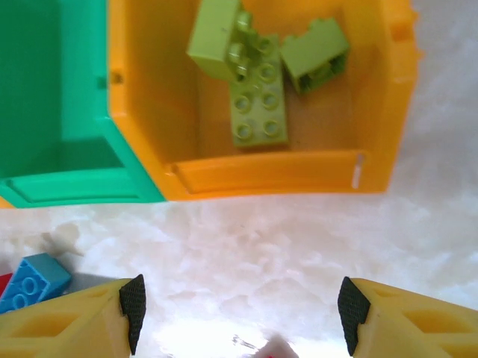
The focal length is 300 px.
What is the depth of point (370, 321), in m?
0.07
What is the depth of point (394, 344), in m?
0.06
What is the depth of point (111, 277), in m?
0.22
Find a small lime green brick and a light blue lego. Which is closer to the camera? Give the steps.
Small lime green brick: pixel (314, 56), depth ≈ 15.0 cm
Light blue lego: pixel (40, 280), depth ≈ 21.7 cm
Comparison: 15.0 < 21.7
Closer: small lime green brick
